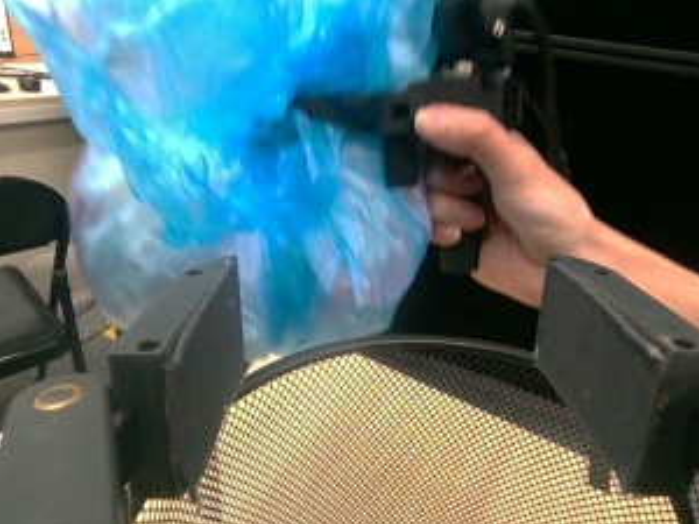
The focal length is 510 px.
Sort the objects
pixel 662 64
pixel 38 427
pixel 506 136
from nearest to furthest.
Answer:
pixel 38 427 → pixel 506 136 → pixel 662 64

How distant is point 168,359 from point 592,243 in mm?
255

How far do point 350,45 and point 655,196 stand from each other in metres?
1.009

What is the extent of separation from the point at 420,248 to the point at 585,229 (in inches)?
3.42

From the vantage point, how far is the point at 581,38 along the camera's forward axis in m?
1.060

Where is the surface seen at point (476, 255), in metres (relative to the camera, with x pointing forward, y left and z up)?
(0.292, -0.073, 0.004)

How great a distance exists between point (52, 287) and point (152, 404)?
1.194m

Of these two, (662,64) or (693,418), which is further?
(662,64)

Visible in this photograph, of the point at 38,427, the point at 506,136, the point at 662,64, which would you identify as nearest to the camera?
the point at 38,427

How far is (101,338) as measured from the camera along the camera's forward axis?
1590 mm

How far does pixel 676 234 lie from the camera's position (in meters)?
1.033

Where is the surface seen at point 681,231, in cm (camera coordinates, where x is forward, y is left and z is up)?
(102.6, -67.2, 6.1)

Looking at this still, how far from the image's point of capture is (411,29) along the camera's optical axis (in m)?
0.253

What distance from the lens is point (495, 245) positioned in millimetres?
289

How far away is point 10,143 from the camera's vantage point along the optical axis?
1.440m

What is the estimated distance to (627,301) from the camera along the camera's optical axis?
0.272 ft

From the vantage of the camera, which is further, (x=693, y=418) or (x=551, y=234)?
(x=551, y=234)

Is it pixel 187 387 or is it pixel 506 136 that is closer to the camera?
pixel 187 387

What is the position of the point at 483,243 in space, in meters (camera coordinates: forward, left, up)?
(0.292, -0.077, 0.011)

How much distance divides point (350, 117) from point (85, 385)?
0.218 m

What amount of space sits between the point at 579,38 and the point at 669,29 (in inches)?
6.53

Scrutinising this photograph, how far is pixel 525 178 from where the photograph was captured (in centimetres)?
25.1

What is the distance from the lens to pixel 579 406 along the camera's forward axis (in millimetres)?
91
